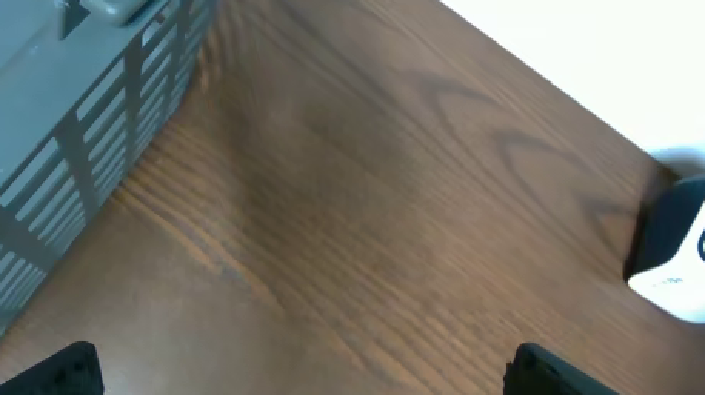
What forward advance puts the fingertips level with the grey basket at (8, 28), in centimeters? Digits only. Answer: 29.9
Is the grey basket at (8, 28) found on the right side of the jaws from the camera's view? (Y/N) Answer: N
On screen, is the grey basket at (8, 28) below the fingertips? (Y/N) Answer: N
